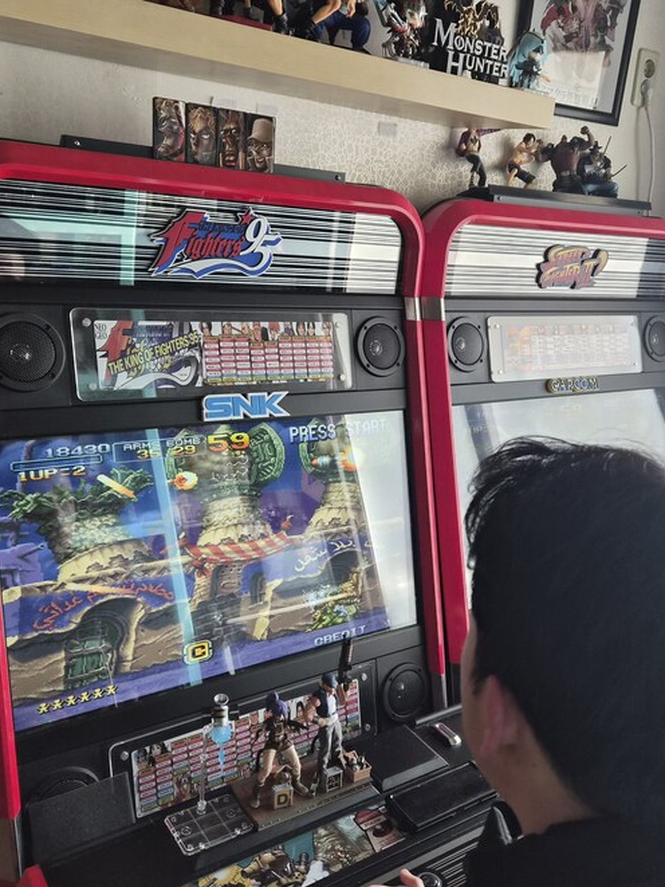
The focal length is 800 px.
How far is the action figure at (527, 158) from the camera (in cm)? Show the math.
Edge pixels: (534, 133), (522, 185)
True span ≈ 11.0 cm
Apparent span = √((534 − 522)² + (185 − 133)²) = 53 px
Depth = focal length × true span / apparent span = 800 × 11.0 / 53 = 166.0 cm
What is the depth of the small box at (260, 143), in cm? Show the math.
Edge pixels: (260, 114), (258, 172)
True span ≈ 9.1 cm
Apparent span = √((260 − 258)² + (172 − 114)²) = 58 px
Depth = focal length × true span / apparent span = 800 × 9.1 / 58 = 125.5 cm
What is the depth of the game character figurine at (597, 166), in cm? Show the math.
Edge pixels: (591, 140), (609, 198)
True span ≈ 13.4 cm
Apparent span = √((609 − 591)² + (198 − 140)²) = 61 px
Depth = focal length × true span / apparent span = 800 × 13.4 / 61 = 175.7 cm
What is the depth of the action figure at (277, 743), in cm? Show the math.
Edge pixels: (266, 697), (261, 804)
True span ≈ 16.2 cm
Apparent span = √((266 − 261)² + (804 − 697)²) = 107 px
Depth = focal length × true span / apparent span = 800 × 16.2 / 107 = 121.1 cm
